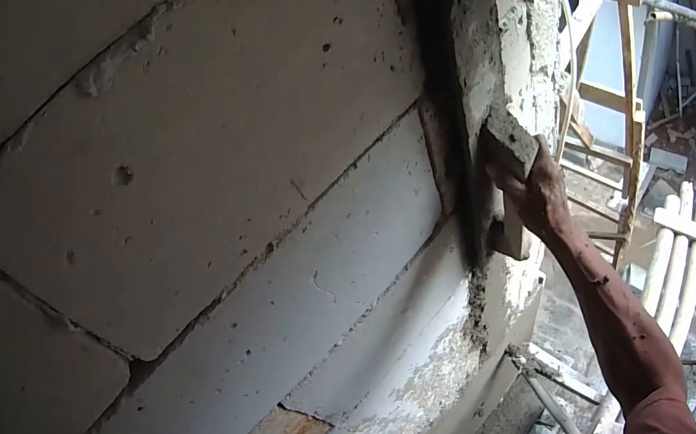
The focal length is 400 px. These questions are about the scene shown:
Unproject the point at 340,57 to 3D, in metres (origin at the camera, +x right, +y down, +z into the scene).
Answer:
(-0.007, -0.123, 0.290)

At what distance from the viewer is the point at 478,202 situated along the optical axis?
506mm

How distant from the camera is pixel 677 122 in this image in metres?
3.62

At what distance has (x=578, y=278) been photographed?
396 millimetres

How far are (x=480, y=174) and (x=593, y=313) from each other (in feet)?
0.71

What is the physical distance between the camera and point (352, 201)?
0.38 metres

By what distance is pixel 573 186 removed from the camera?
337.2 cm

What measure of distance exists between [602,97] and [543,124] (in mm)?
1303

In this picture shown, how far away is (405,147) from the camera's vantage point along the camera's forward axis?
1.299 ft

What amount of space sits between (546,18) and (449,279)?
0.45 metres

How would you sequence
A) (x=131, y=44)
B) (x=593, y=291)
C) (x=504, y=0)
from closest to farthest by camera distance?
(x=131, y=44) < (x=593, y=291) < (x=504, y=0)

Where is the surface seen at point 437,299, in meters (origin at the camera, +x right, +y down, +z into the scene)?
(0.149, 0.141, 0.652)

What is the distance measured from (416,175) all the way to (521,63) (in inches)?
9.87

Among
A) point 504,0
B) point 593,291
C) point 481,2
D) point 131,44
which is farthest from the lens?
point 504,0

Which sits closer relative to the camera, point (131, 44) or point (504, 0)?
point (131, 44)

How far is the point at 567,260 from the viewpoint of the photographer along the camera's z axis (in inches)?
16.02

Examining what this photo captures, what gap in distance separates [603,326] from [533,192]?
0.581 feet

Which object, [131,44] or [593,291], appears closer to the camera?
[131,44]

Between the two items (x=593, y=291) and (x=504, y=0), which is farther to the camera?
(x=504, y=0)

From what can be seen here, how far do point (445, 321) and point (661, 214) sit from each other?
4.376ft

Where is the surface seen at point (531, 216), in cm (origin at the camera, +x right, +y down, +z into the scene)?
(21.0, 0.3, 42.6)

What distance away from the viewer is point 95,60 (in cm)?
17.4

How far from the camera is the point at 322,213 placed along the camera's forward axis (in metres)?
0.36
